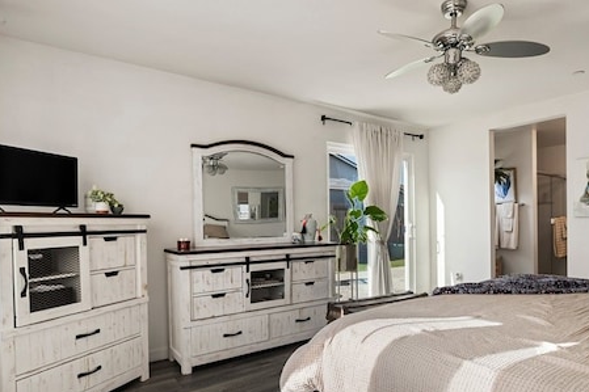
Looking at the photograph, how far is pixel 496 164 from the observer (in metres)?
5.33

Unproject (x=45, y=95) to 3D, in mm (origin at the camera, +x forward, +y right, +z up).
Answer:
(3072, -1764, 709)

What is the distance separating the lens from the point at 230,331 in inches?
127

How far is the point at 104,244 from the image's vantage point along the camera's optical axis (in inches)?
107

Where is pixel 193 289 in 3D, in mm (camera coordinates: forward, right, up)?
(3103, -776, -736)

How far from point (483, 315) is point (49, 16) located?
3046 mm

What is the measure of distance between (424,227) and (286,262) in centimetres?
254

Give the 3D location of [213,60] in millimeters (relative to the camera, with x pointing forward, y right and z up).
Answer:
(3299, -628, 1067)

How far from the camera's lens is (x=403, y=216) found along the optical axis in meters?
5.17

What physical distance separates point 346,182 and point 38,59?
3049 millimetres

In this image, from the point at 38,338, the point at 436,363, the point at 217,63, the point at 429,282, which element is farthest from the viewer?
the point at 429,282

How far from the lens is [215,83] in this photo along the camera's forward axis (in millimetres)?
3811

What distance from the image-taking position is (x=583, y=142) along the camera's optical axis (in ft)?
12.3

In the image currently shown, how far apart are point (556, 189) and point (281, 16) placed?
5219 mm

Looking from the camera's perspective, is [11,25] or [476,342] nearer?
[476,342]

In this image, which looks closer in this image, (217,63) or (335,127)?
(217,63)

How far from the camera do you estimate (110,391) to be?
106 inches

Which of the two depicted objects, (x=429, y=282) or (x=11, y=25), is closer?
(x=11, y=25)

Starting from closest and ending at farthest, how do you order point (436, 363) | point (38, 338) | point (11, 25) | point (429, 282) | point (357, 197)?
1. point (436, 363)
2. point (38, 338)
3. point (11, 25)
4. point (357, 197)
5. point (429, 282)

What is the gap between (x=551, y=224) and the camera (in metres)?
5.35

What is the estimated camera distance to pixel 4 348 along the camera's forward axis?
213 centimetres

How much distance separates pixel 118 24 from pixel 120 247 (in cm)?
146

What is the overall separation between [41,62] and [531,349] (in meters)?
3.51
